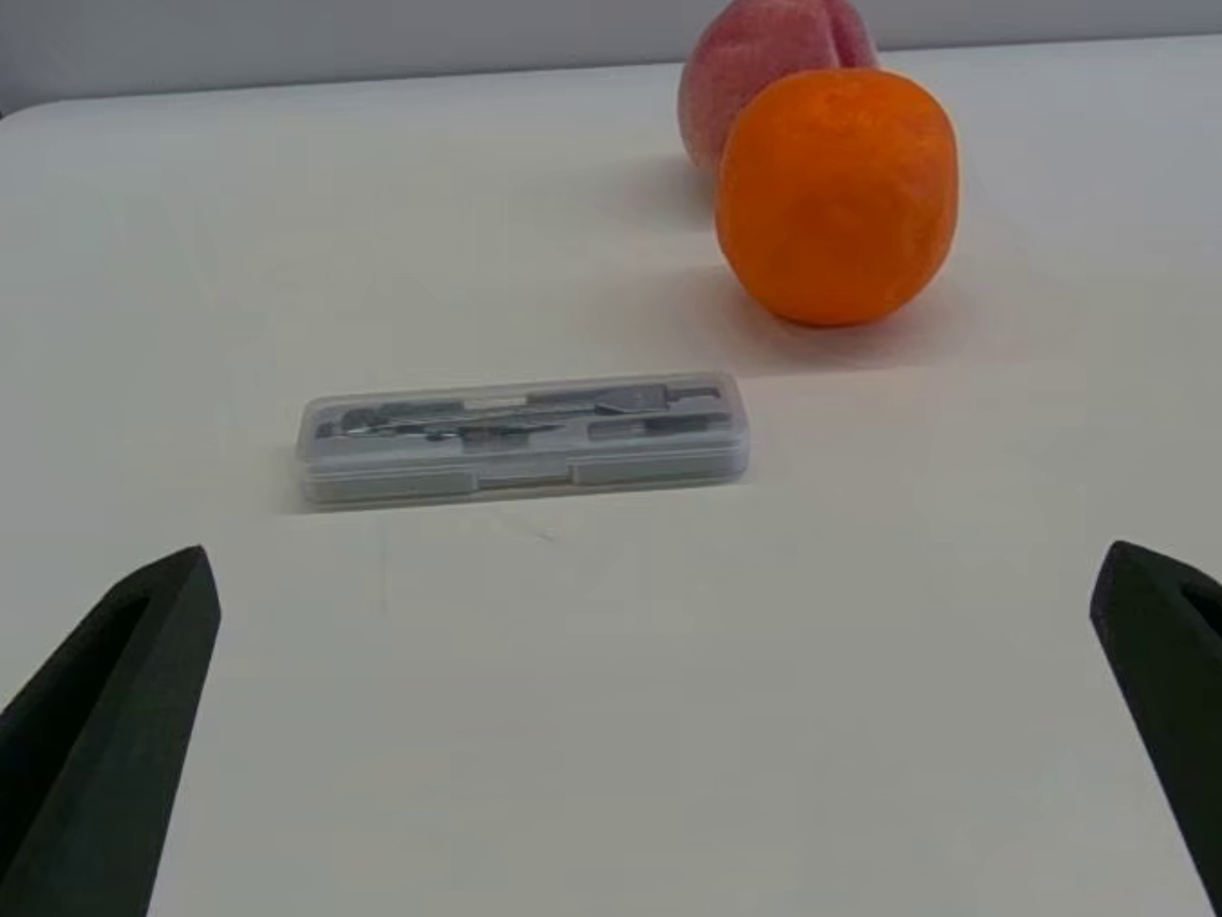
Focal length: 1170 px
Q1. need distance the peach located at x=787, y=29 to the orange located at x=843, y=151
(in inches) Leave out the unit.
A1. 3.7

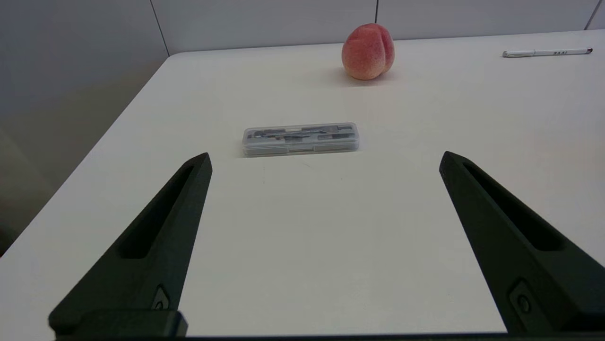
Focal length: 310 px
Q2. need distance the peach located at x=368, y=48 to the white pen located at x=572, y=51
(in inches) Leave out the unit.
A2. 14.4

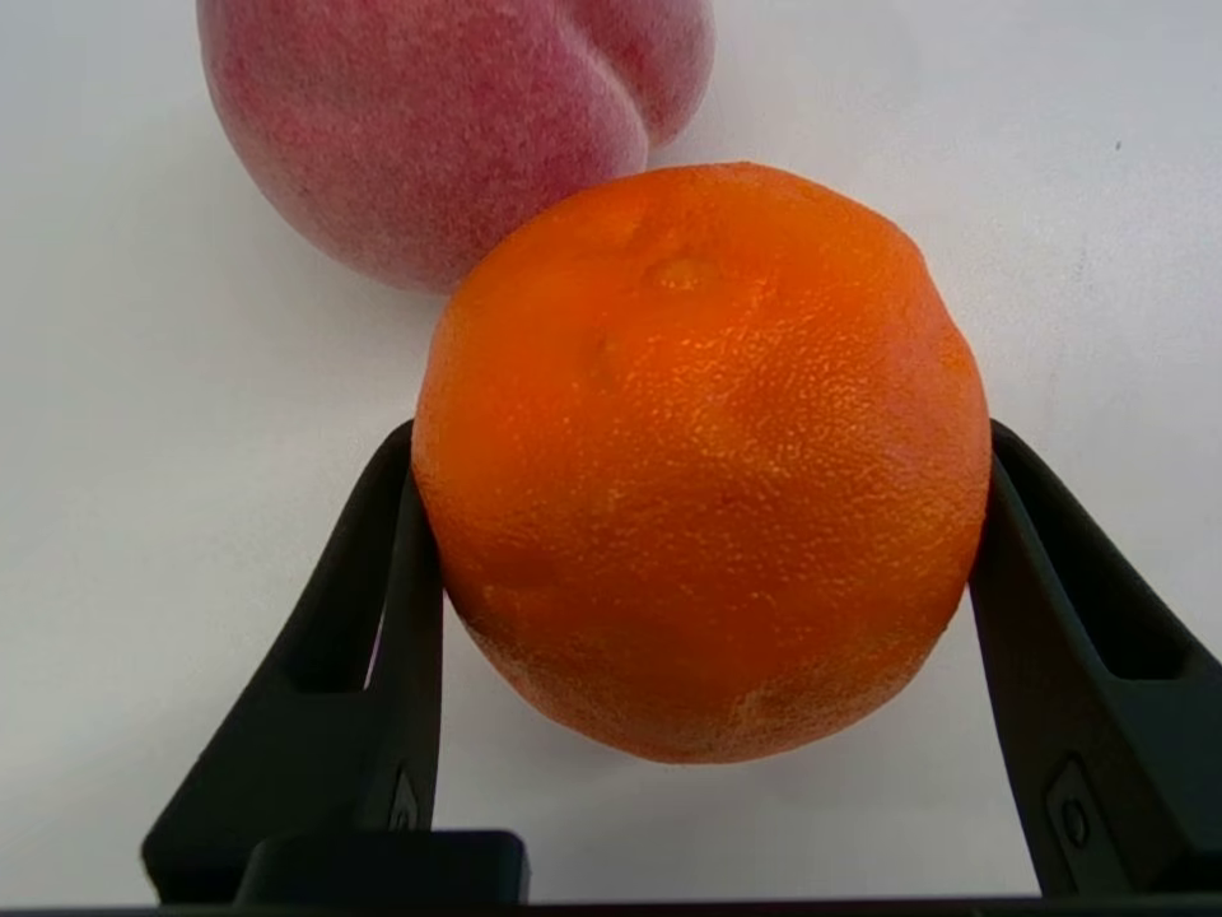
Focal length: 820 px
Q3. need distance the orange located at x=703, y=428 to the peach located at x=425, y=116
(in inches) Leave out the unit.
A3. 2.1

